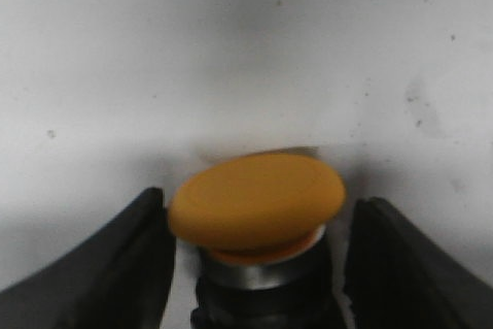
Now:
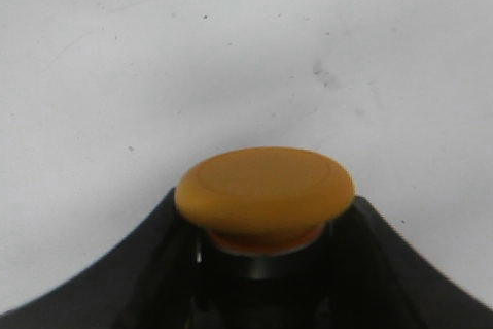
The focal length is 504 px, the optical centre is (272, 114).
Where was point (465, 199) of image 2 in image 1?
out of view
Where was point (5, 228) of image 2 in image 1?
out of view
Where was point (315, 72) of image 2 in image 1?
[409, 97]
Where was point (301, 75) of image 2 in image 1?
[383, 95]
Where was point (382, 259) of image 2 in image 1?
on the gripper
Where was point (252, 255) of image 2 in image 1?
moved
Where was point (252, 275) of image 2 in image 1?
moved
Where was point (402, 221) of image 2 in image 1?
out of view
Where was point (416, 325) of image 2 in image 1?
on the gripper
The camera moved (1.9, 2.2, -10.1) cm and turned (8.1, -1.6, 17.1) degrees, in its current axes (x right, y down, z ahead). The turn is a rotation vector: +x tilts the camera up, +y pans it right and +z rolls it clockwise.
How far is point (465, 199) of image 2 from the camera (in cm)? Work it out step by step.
Same point in image 1: out of view, so can't triangulate
Depth by eye ≈ 23.4 cm
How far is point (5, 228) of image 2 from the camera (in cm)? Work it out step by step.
Same point in image 1: out of view, so can't triangulate
Depth by eye ≈ 22.0 cm
